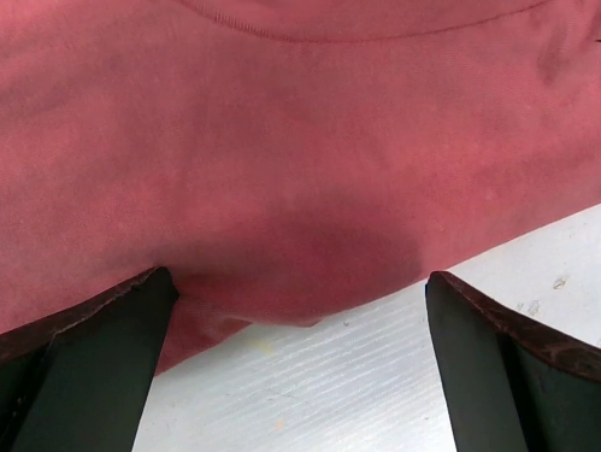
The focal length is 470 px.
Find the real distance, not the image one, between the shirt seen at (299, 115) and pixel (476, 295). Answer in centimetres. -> 7 cm
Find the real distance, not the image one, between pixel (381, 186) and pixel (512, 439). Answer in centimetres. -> 8 cm
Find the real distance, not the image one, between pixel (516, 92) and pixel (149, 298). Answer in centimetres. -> 13 cm
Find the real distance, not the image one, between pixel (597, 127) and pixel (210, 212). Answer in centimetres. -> 14 cm
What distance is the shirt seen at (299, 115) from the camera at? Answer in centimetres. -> 14 cm
